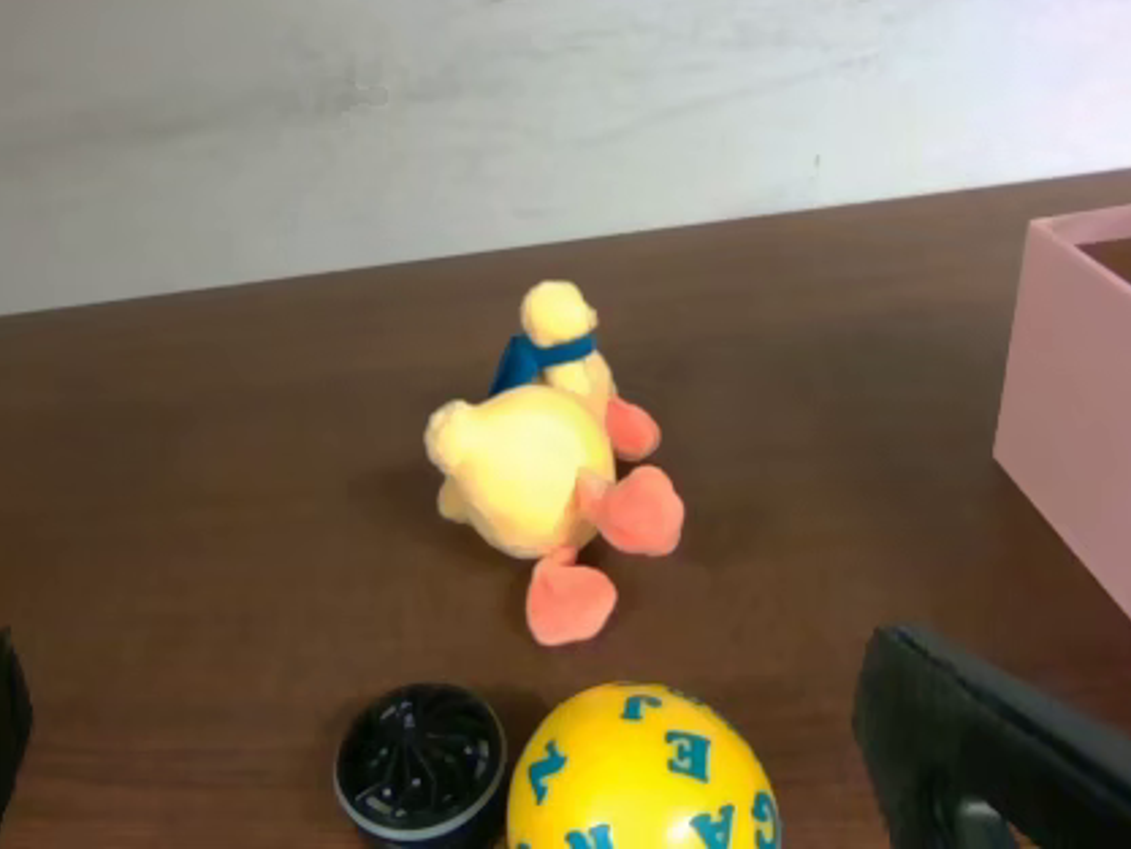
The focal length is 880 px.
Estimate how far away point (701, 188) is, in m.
0.599
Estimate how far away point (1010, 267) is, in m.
0.481
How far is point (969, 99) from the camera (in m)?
0.552
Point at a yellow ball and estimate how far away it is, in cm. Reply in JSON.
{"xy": [641, 777], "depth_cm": 20.8}
